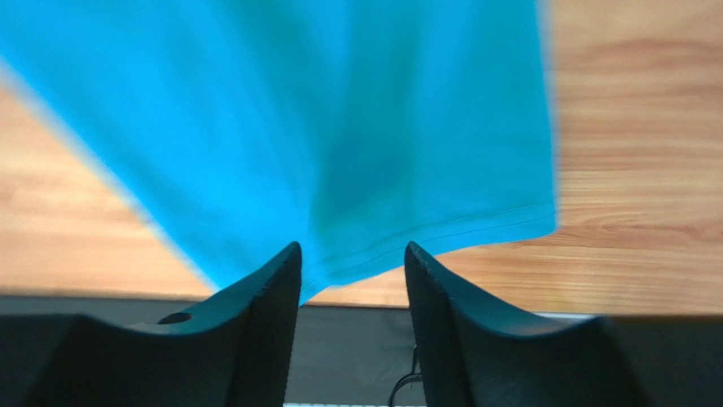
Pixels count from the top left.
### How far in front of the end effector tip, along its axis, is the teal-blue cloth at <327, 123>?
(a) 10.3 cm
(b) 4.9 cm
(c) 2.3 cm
b

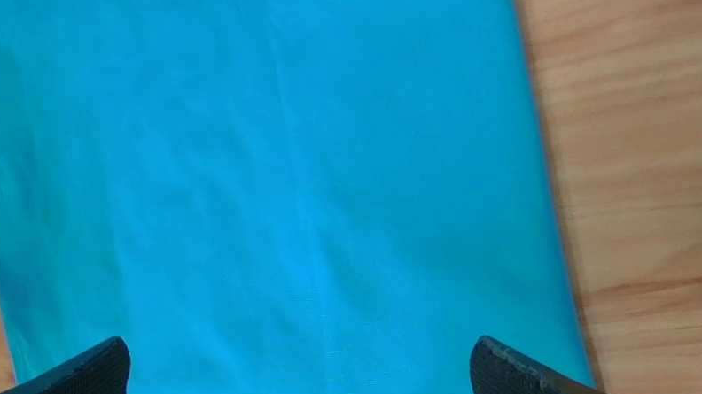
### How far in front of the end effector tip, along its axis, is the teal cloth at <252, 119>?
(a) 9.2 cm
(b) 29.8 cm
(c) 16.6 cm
c

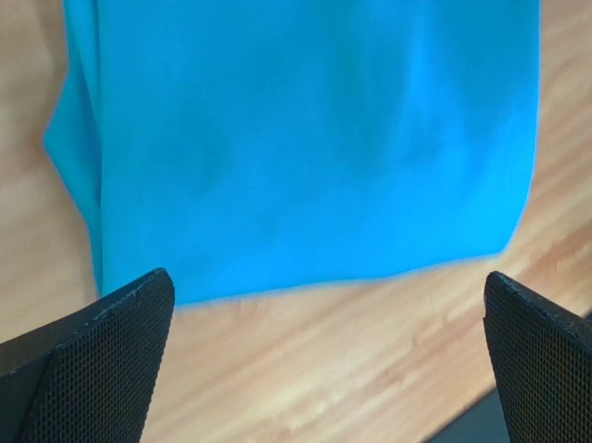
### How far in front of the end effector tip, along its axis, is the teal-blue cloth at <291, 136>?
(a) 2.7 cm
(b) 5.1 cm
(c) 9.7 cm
c

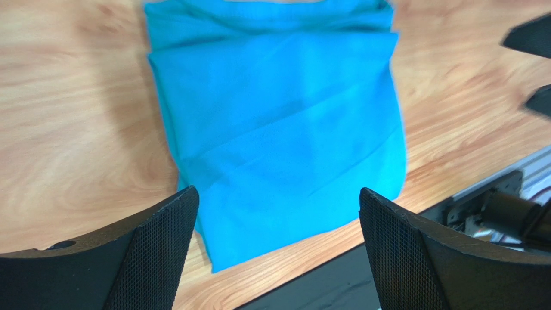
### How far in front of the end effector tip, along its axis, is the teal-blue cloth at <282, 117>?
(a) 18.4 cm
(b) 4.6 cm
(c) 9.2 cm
c

